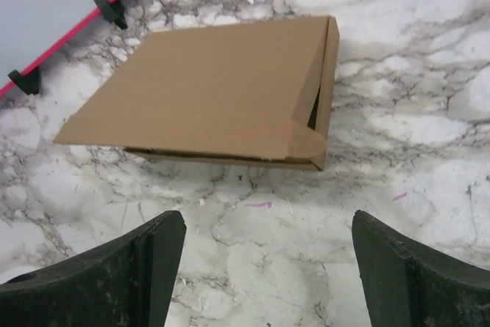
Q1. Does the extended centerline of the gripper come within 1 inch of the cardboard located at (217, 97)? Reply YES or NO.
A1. NO.

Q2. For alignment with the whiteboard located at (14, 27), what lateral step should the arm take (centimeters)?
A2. left by 31.4

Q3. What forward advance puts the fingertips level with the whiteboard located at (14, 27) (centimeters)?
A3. 30.3

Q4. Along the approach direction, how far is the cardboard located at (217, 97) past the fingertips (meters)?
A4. 0.115

